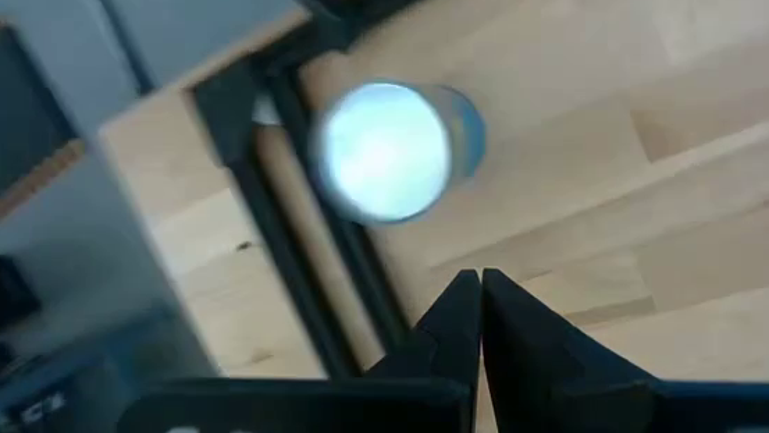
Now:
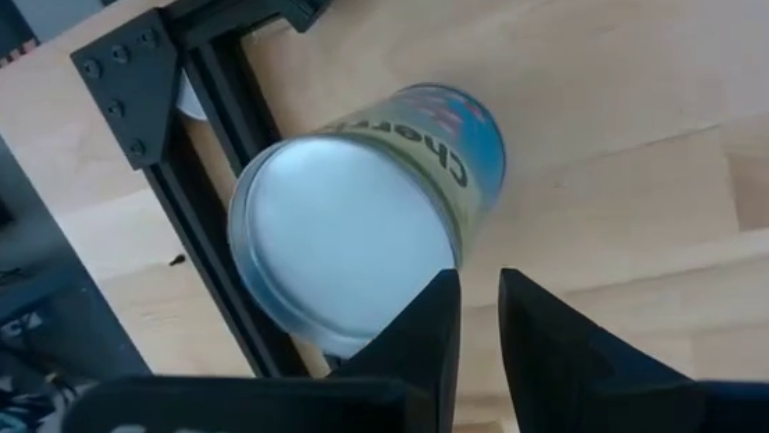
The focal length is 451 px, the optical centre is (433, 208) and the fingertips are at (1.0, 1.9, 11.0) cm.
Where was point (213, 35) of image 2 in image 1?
[284, 66]
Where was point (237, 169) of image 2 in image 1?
[296, 158]
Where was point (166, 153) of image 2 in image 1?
[245, 152]
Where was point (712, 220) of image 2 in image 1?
[629, 157]
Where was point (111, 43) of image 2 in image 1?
[214, 79]
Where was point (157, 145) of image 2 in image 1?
[239, 146]
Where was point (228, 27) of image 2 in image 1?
[293, 60]
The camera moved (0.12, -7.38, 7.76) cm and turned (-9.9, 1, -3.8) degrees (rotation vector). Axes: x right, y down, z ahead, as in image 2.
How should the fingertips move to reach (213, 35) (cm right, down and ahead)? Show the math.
In image 1: (284, 66)
Lens distortion: small
Corrected for the turn = (284, 66) rotated by (9.9, -1, 3.8) degrees = (277, -38)
Disparity in y = -38 − 35 = -73 px
Pixels from centre = -38 − 208 = -246 px
Depth = (focal length × move down − pixels from centre × move ahead) / disparity = (451 × (-7.38) − (-246) × 7.76) / (-73) = (-3328.38 − (-1908.96)) / (-73) = -1419.42 / (-73) = 19.4 cm
Right of the camera = (x − centre x) × depth / focal length = (213 − 433) × 19.4 / 451 = -9.5 cm
Down from the camera = (y − centre y) × depth / focal length = (35 − 208) × 19.4 / 451 = -7.4 cm
From the fingertips = (right, down, depth) − fingertips = (-9.5, -7.4, 19.4) − (1.0, 1.9, 11.0) = (-10.5, -9.3, 8.4) cm
Between the fingers? no
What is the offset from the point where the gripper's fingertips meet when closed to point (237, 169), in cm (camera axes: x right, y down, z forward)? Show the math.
In image 1: (296, 158)
Lens distortion: small
Corrected for the turn = (296, 158) rotated by (9.9, -1, 3.8) degrees = (289, 66)
Disparity in y = 66 − 169 = -103 px
Pixels from centre = 66 − 208 = -142 px
Depth = (focal length × move down − pixels from centre × move ahead) / disparity = (451 × (-7.38) − (-142) × 7.76) / (-103) = (-3328.38 − (-1101.92)) / (-103) = -2226.46 / (-103) = 21.6 cm
Right of the camera = (x − centre x) × depth / focal length = (237 − 433) × 21.6 / 451 = -9.4 cm
Down from the camera = (y − centre y) × depth / focal length = (169 − 208) × 21.6 / 451 = -1.9 cm
From the fingertips = (right, down, depth) − fingertips = (-9.4, -1.9, 21.6) − (1.0, 1.9, 11.0) = (-10.4, -3.8, 10.6) cm
Between the fingers? no
